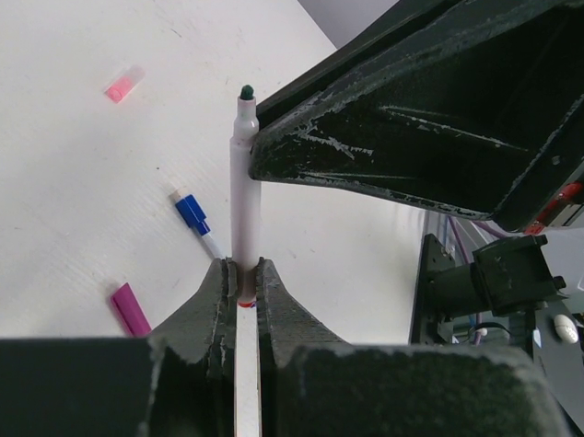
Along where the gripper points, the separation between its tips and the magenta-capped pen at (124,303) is 0.041 m.
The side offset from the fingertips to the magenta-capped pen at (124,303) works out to 0.081 m left.
